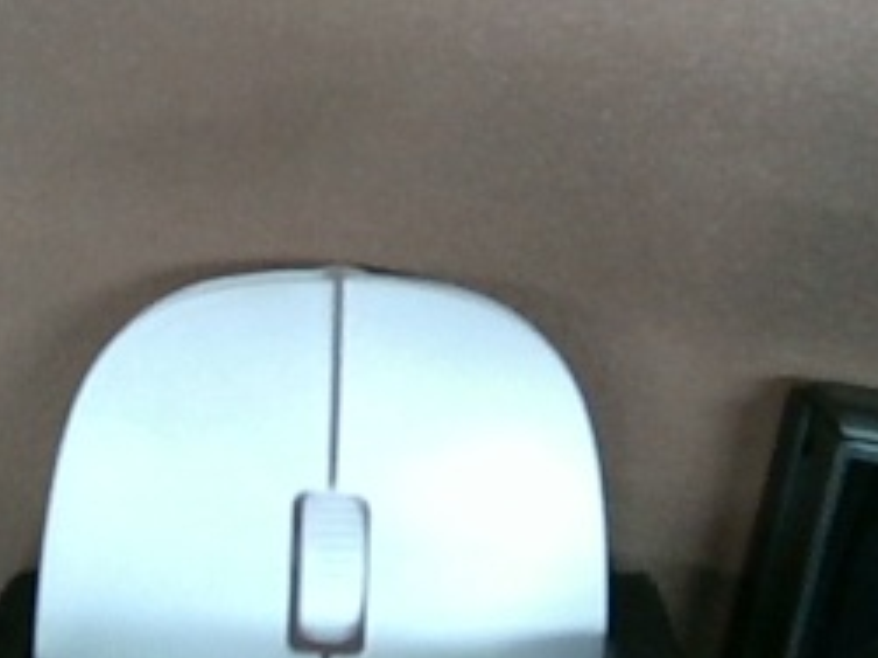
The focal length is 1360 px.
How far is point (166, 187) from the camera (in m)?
0.144
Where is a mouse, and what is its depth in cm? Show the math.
Location: (323, 603)
Edges: (36, 632), (603, 642)
Size in the image = √((603 - 36)² + (642 - 632)²) = 567 px
True size ≈ 5.4 cm
Distance from the camera = focal length · true size / size in the image = 1360 · 5.4 / 567 = 13.0 cm
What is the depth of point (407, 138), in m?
0.145
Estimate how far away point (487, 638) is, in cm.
12.9
